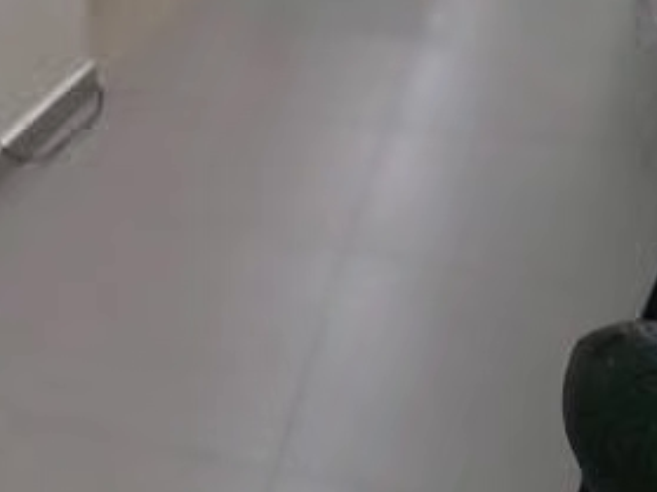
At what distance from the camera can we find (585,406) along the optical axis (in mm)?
101

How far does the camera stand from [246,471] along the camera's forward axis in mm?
1048

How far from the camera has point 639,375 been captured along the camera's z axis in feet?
0.31

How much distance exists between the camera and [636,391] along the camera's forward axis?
0.304 ft
